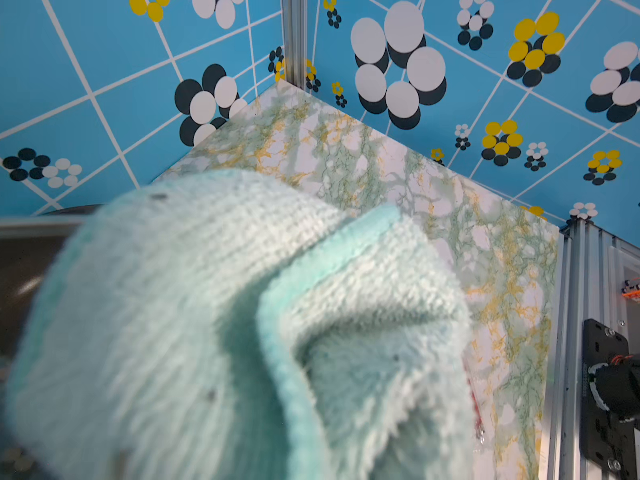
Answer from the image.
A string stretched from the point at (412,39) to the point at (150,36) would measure 40.9 centimeters.
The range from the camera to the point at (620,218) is 47.4 centimeters.
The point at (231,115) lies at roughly 56.6 centimeters from the camera.
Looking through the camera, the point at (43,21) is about 29.0 centimeters away.
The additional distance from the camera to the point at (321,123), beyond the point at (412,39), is 13.5 centimeters.
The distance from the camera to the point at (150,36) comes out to 37.2 centimeters.
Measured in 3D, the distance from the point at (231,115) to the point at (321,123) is 18.8 centimeters.
